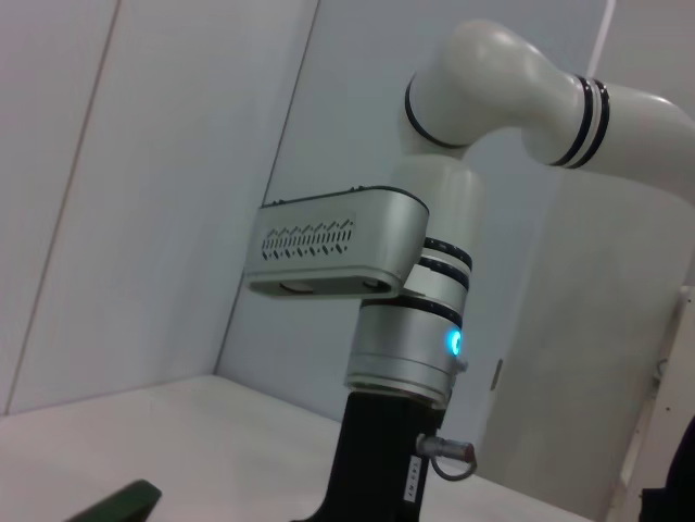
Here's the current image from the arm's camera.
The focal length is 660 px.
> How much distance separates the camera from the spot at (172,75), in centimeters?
70.7 centimeters
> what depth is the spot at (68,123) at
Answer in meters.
0.592 meters
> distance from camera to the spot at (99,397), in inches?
29.7 inches
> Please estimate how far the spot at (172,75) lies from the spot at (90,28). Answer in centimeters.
12.9 centimeters
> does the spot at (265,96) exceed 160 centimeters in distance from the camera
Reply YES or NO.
NO
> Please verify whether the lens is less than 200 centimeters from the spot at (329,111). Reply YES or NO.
YES
